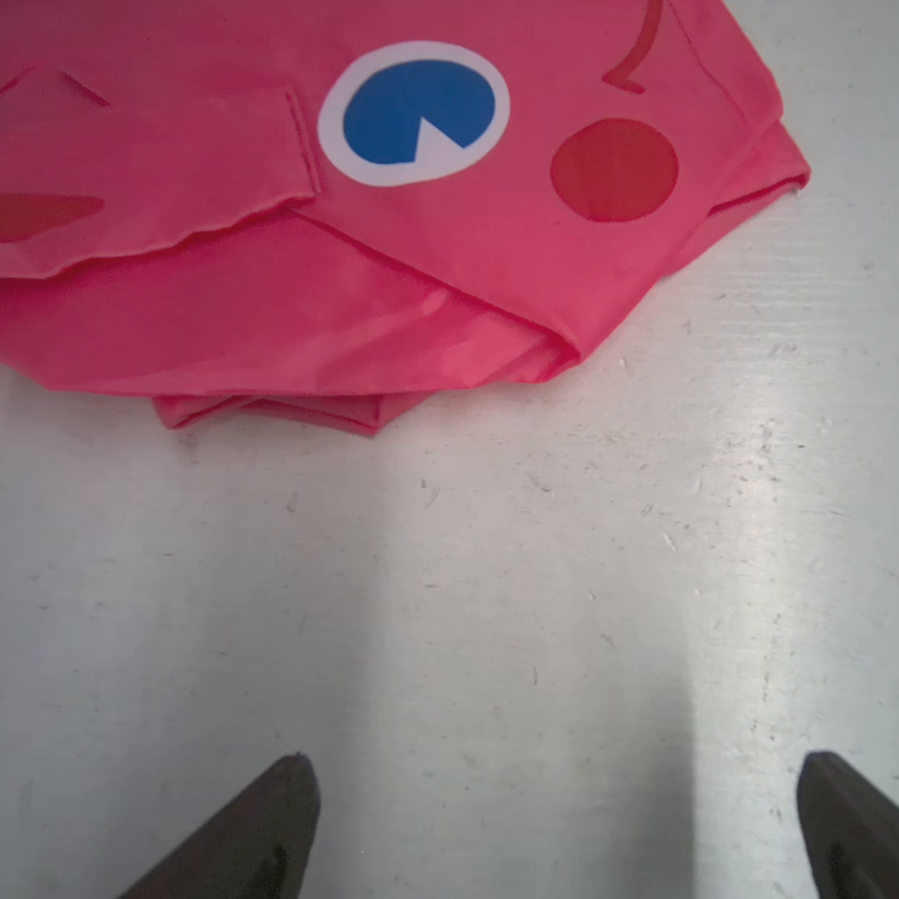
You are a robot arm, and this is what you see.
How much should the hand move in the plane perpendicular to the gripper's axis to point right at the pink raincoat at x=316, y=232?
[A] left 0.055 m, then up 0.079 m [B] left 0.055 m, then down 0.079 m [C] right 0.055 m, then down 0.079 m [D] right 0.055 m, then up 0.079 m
A
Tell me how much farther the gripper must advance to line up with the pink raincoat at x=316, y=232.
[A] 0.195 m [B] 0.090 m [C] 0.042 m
B
